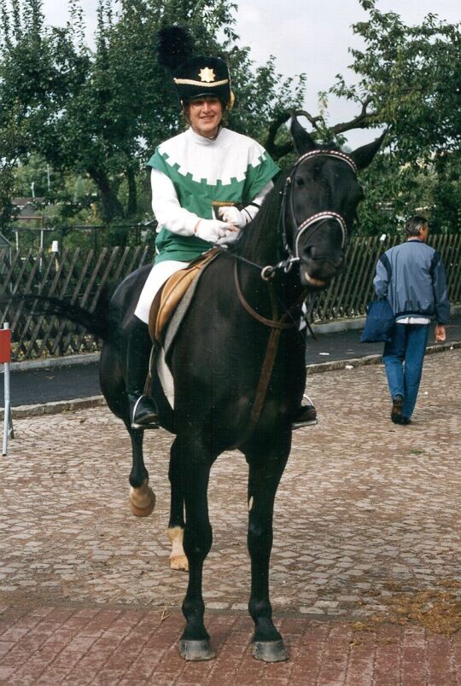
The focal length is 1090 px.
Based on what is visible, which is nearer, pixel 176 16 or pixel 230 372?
pixel 230 372

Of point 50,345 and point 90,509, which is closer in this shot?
point 90,509

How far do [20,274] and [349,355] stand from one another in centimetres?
573

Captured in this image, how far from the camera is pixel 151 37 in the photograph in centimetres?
3181

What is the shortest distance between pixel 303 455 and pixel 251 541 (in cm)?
500

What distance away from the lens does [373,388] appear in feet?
50.0

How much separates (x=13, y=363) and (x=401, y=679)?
1301 cm

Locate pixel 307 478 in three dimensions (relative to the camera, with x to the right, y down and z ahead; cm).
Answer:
(66, 115, 928)

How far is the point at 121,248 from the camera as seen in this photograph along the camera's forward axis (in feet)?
101

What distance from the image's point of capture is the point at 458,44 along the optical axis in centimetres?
2783

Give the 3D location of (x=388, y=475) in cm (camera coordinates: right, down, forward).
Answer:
(136, 114, 938)

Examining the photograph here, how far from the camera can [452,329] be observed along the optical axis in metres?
23.8

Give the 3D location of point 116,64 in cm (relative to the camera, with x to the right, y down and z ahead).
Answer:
(-330, -807, 3150)

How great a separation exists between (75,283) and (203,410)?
13980 mm

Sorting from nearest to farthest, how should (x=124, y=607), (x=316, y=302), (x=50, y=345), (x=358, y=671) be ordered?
(x=358, y=671) → (x=124, y=607) → (x=50, y=345) → (x=316, y=302)

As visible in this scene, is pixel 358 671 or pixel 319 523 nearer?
pixel 358 671

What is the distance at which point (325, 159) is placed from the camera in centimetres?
462

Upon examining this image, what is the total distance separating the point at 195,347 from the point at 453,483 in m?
4.45

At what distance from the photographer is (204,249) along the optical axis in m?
5.97

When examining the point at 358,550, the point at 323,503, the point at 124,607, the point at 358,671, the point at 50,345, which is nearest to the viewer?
the point at 358,671

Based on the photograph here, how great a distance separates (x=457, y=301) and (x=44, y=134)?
1344 cm

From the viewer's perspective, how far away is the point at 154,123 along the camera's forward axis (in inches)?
1241

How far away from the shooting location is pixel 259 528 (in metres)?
5.37
